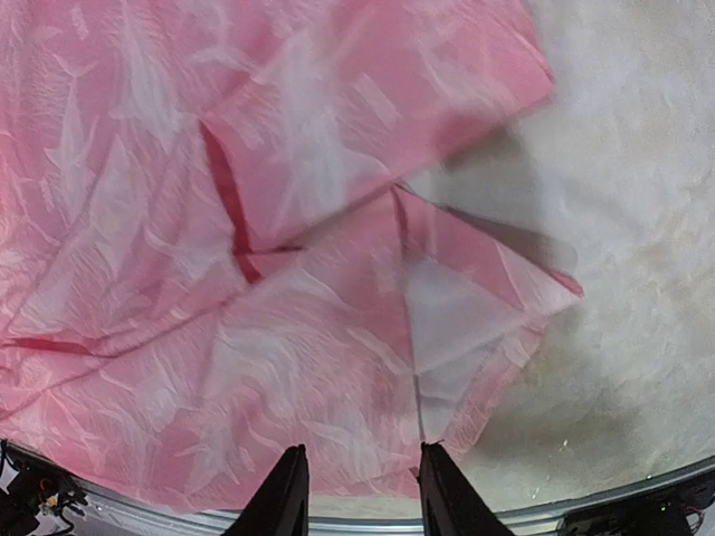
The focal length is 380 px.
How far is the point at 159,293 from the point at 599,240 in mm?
249

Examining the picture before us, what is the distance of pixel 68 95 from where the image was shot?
170mm

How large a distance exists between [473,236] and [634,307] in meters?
0.108

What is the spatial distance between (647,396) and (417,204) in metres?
0.208

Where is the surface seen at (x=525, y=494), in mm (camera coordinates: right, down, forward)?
(131, 180, 245)

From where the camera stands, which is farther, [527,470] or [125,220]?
[527,470]

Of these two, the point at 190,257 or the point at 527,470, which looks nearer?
the point at 190,257

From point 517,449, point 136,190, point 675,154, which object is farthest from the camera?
point 517,449

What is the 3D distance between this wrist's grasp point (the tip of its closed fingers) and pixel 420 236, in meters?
0.112

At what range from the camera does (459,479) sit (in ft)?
0.237

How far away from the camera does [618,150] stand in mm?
148

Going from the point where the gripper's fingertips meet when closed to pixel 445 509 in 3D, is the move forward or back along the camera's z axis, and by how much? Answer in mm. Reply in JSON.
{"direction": "back", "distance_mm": 29}

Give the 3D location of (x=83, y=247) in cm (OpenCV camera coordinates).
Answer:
(-18.3, -1.3, 20.7)

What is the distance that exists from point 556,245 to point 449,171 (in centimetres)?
6.5

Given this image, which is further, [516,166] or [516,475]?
[516,475]

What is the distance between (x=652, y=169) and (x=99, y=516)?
73.9 centimetres

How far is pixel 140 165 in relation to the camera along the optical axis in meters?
0.181

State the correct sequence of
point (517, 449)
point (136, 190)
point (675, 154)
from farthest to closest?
point (517, 449) → point (136, 190) → point (675, 154)

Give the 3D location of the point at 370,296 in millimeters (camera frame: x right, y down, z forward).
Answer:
(5, 15, 188)

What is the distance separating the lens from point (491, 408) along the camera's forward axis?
214mm

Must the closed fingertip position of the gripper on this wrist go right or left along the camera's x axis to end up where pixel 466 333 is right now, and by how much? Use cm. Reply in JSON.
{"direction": "right", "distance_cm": 5.6}

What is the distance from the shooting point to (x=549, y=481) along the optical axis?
0.778 feet

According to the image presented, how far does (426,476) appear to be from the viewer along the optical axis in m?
0.086

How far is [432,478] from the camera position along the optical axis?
2.97 inches

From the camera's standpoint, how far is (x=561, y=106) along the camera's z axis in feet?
0.479

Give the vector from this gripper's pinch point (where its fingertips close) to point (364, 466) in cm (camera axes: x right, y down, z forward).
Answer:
(0.3, 8.9, 15.3)

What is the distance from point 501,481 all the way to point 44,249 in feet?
1.257
